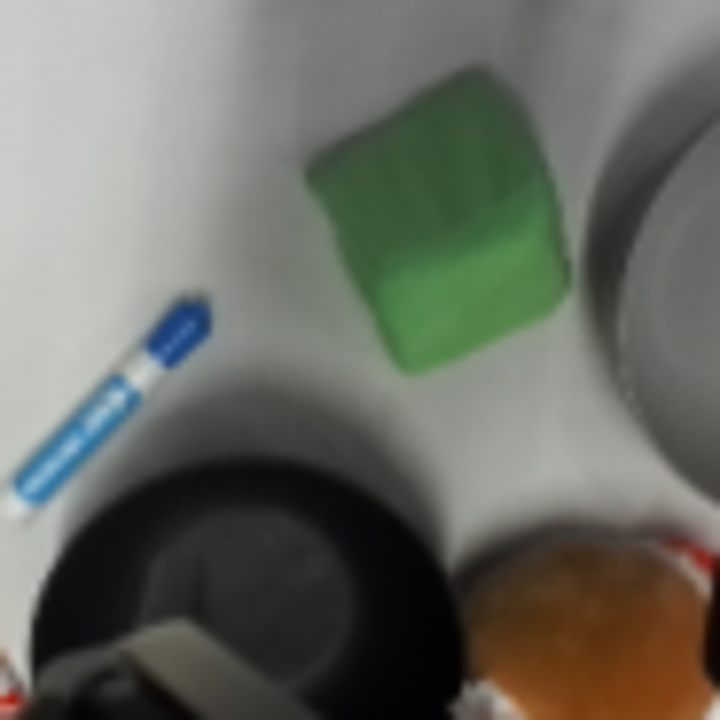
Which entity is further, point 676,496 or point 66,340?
point 676,496

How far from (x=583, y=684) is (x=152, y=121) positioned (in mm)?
278

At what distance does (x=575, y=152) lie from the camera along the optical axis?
1.332 ft

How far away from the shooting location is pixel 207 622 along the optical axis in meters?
0.425

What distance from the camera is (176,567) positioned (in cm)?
41.9

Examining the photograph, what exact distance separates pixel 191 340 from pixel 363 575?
0.131 meters

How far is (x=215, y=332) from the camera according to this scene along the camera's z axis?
40.2 centimetres

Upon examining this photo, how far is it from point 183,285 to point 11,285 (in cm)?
7.2

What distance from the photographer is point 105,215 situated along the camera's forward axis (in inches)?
15.32

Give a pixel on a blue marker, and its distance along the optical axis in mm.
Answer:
(113, 403), 386 mm

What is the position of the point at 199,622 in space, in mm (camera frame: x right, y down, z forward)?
(-74, 122, 425)

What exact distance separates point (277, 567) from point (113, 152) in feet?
0.635

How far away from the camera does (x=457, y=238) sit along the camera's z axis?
36.3 cm

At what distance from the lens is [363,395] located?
1.361ft

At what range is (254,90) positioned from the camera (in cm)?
38.7

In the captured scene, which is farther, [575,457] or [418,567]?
[575,457]

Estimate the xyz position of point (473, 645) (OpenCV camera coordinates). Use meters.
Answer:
(0.045, 0.115, 0.377)

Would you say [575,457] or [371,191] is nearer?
[371,191]
